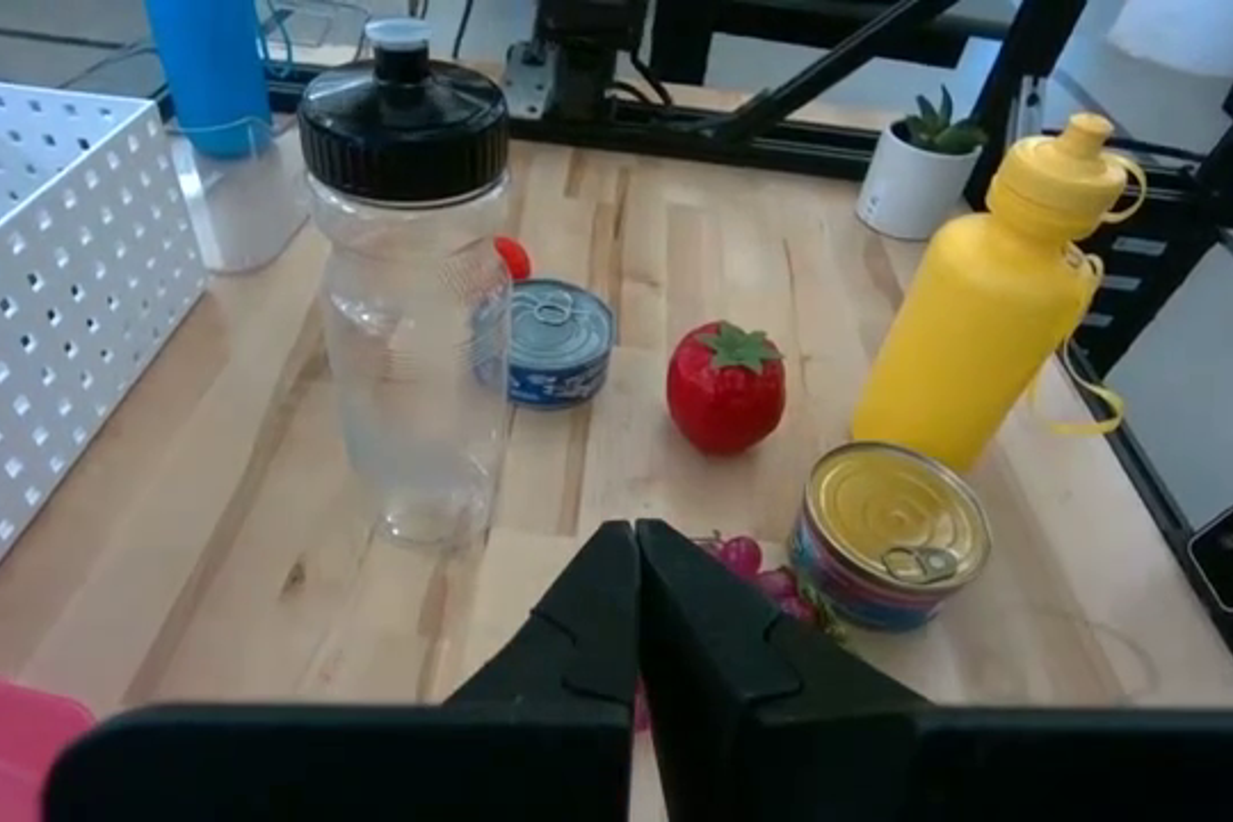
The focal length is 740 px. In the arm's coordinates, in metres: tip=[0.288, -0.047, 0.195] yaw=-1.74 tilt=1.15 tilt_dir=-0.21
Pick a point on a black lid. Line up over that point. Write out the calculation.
Black lid: pixel (403, 115)
Spot straight below the gripper: below the image
Error right in the image ≈ -0.058 m
Error up in the image ≈ 0.155 m
Image right, in the arm's axes = (cos(yaw), sin(yaw)) = (cos(-1.74), sin(-1.74)) = (-0.168, -0.986)
Image up, in the arm's axes = (-sin(yaw), cos(yaw)) = (0.986, -0.168)
Move = error right × image right + error up × image up = -0.058 × (-0.168, -0.986) + 0.155 × (0.986, -0.168) = (0.163, 0.031) m
New position = tip + move = (0.288, -0.047) + (0.163, 0.031) = (0.451, -0.016) m
Distance to move = √(0.163² + 0.031²) = 0.166 m
Already lined up (within 0.02 m)? 0.166 ≥ 0.02, so no
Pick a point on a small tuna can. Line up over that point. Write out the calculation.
Small tuna can: pixel (889, 540)
Spot straight below the gripper: below the image
Error right in the image ≈ 0.150 m
Error up in the image ≈ 0.135 m
Image right, in the arm's axes = (cos(yaw), sin(yaw)) = (cos(-1.74), sin(-1.74)) = (-0.168, -0.986)
Image up, in the arm's axes = (-sin(yaw), cos(yaw)) = (0.986, -0.168)
Move = error right × image right + error up × image up = 0.150 × (-0.168, -0.986) + 0.135 × (0.986, -0.168) = (0.108, -0.171) m
New position = tip + move = (0.288, -0.047) + (0.108, -0.171) = (0.396, -0.218) m
Distance to move = √(0.108² + (-0.171)²) = 0.202 m
Already lined up (within 0.02 m)? 0.202 ≥ 0.02, so no
